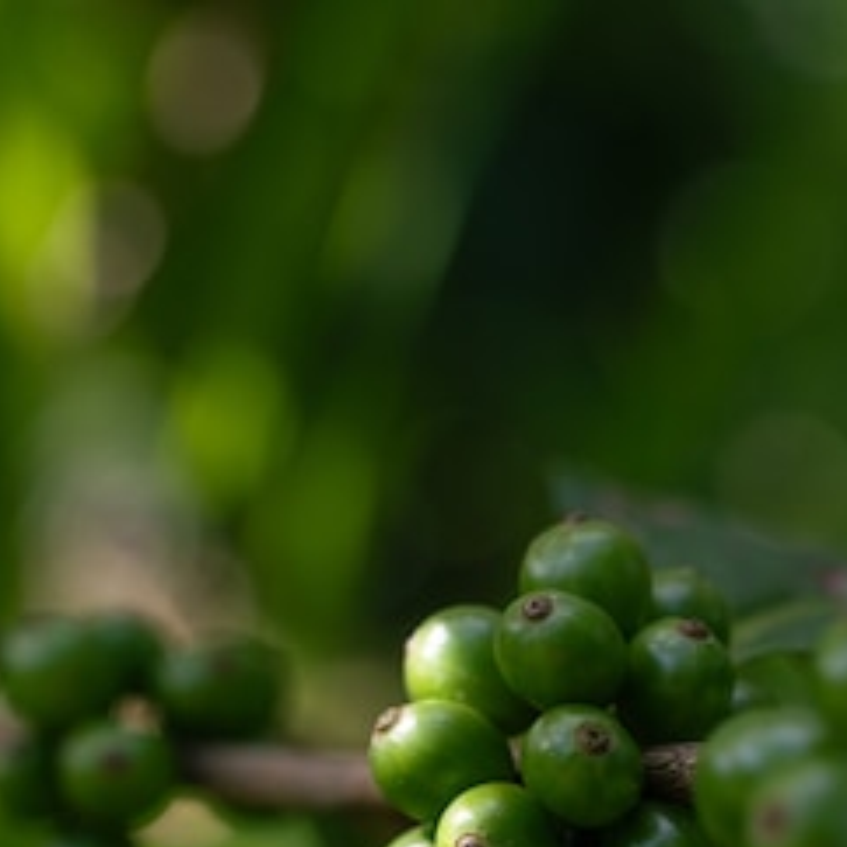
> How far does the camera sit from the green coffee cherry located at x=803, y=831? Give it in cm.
25.6 cm
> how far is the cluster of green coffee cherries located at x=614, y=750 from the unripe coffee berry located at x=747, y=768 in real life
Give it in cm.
3.4 cm
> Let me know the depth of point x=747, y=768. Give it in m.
0.266 m
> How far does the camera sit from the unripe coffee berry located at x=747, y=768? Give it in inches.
10.5 in
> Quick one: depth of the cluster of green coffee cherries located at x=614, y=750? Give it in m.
0.299 m
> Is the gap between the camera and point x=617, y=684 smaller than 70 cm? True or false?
True
